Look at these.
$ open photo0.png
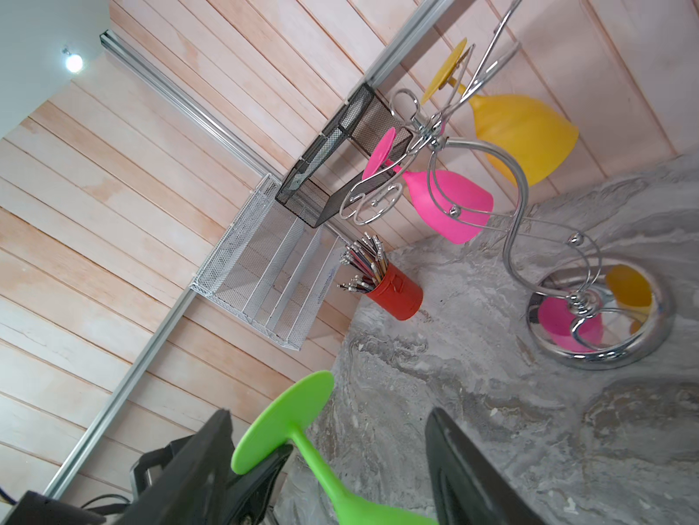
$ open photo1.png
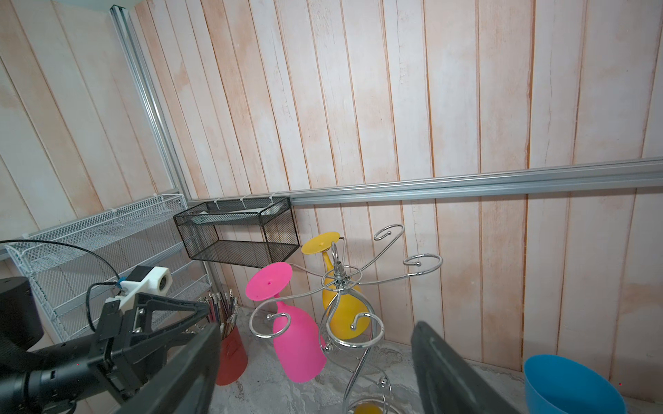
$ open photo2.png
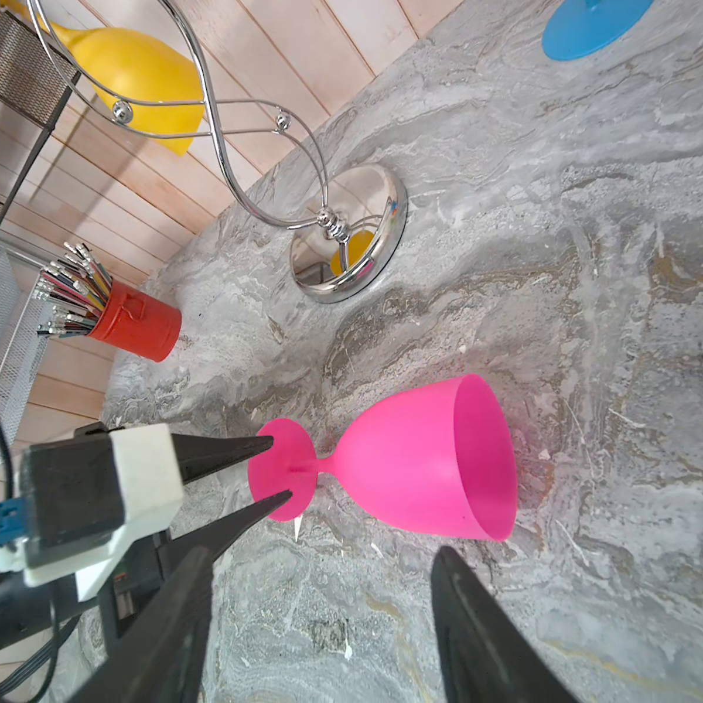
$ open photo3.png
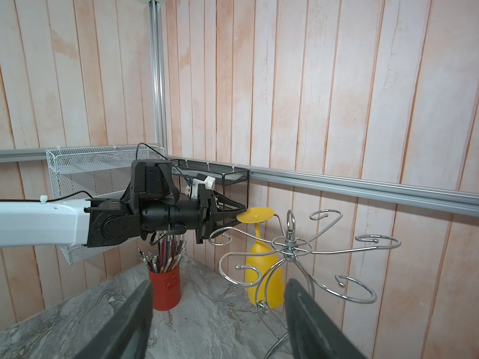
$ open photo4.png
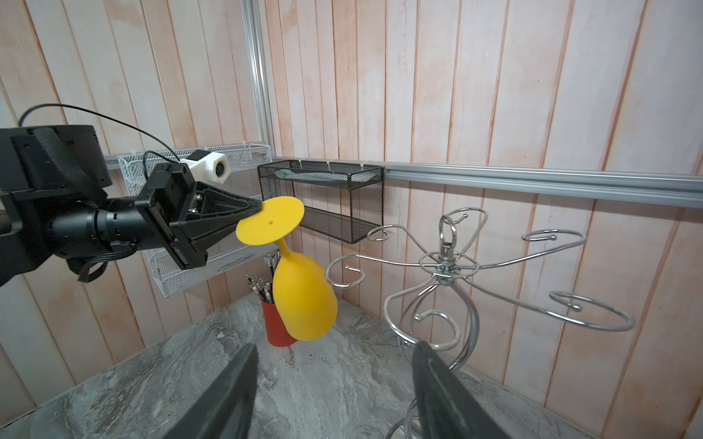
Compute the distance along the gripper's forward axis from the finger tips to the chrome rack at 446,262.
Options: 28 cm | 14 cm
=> 14 cm
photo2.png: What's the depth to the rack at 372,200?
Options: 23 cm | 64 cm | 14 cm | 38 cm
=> 38 cm
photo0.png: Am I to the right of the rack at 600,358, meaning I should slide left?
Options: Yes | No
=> No
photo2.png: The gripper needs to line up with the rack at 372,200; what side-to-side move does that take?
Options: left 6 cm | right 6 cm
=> right 6 cm
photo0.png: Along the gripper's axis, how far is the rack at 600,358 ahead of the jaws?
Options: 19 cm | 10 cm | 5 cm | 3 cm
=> 19 cm
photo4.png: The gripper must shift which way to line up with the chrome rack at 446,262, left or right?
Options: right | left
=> right
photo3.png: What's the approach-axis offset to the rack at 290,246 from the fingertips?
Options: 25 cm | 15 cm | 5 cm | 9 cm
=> 15 cm
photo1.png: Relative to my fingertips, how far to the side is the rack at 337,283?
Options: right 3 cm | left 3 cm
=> right 3 cm
